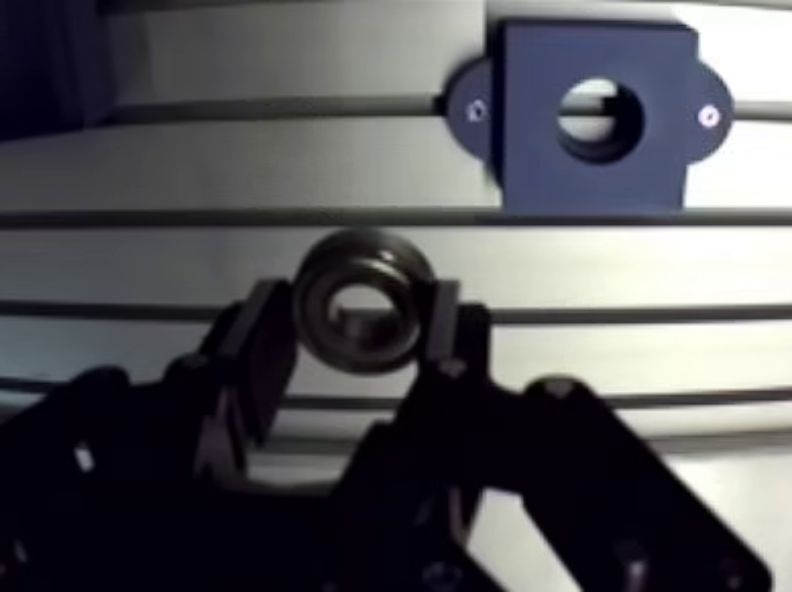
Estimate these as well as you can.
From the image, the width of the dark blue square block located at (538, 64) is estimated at 72 mm.
